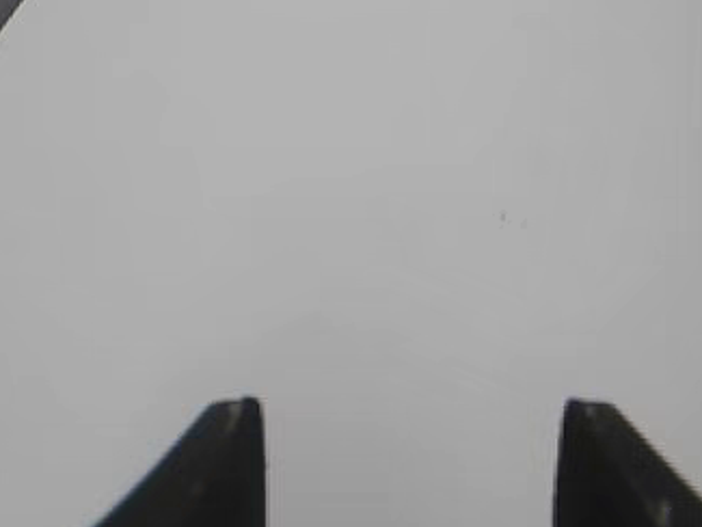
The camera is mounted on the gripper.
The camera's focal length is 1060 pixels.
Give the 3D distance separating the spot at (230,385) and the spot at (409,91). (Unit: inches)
7.4

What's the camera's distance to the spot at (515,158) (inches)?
19.6

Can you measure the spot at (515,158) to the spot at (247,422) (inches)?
15.8

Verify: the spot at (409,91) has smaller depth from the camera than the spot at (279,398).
no

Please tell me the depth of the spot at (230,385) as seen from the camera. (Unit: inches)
16.4

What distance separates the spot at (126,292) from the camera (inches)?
17.5

